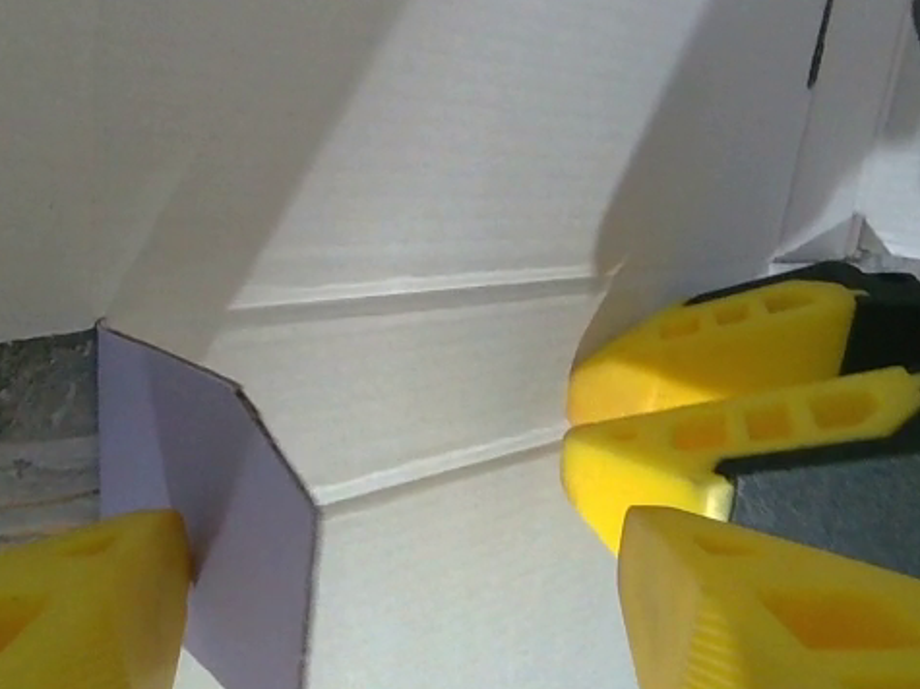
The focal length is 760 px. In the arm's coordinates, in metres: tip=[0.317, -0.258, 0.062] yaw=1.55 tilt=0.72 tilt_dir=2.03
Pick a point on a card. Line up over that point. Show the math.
Card: at (212, 508)
Spot straight below the gripper: (236, 443)
Error right in the image: about -0.019 m
Error up in the image: about 0.007 m, ignoring height (the point only appears below the landing spot because of the viewpoint)
Image right, in the arm's axes = (cos(yaw), sin(yaw)) = (cos(1.55), sin(1.55)) = (0.021, 1.000)
Image up, in the arm's axes = (-sin(yaw), cos(yaw)) = (-1.000, 0.021)
Move = error right * image right + error up * image up = -0.019 * (0.021, 1.000) + 0.007 * (-1.000, 0.021) = (-0.007, -0.019) m
New position = tip + move = (0.317, -0.258) + (-0.007, -0.019) = (0.310, -0.277) m
Length of the move = sqrt((-0.007)^2 + (-0.019)^2) = 0.02025 m
Lined up before moving (within 0.02 m)? 0.02025 >= 0.02, so no
